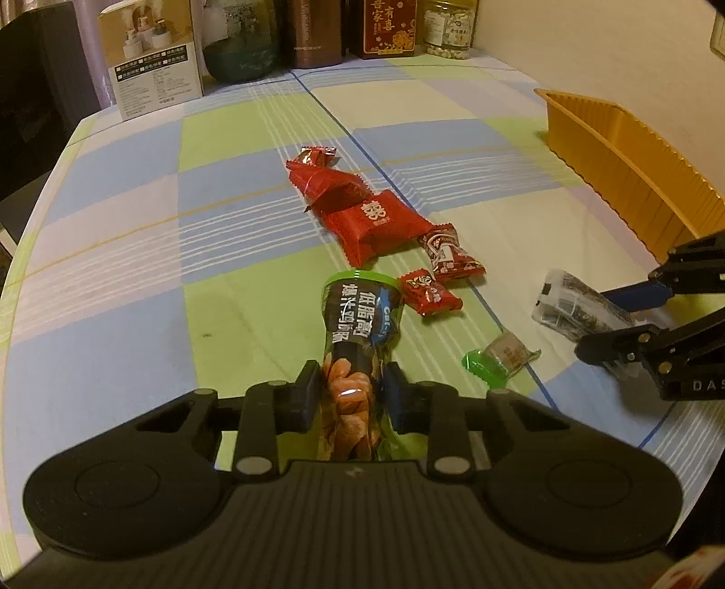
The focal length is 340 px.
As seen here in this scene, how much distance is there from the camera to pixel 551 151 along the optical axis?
329 millimetres

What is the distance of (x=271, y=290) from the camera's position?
0.205 meters

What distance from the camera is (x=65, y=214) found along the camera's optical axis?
9.98 inches

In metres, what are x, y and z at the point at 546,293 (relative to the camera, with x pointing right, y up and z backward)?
(0.120, -0.004, -0.186)

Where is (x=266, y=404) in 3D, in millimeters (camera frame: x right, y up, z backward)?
(-24, -32, -87)

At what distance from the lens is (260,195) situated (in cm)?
26.2

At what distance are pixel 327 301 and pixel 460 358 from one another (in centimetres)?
8.0

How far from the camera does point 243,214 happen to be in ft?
0.813

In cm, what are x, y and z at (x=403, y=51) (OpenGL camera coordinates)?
(9.2, 42.8, -50.7)

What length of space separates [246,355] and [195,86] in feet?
1.397

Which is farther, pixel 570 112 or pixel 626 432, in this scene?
pixel 570 112

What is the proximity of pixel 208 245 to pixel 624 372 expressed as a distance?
0.293m

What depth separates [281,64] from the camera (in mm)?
482

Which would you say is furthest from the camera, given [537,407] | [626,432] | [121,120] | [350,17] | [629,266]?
[350,17]

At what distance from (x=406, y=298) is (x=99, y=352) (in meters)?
0.199

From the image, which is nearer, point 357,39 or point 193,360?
point 193,360

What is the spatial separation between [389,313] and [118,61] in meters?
0.489

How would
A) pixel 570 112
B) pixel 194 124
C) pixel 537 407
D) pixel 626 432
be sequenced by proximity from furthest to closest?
pixel 194 124 → pixel 570 112 → pixel 626 432 → pixel 537 407

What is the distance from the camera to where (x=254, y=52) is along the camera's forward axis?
40.4 cm

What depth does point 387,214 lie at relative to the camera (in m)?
0.216

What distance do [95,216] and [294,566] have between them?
33.4cm

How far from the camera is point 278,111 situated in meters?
0.365

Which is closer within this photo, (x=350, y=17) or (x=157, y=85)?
(x=157, y=85)
